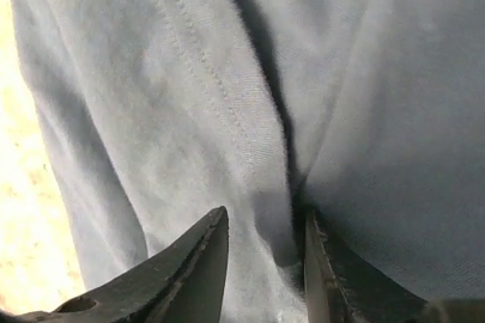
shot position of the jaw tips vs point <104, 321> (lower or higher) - higher
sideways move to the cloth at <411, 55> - 3 centimetres right
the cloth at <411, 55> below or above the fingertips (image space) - above
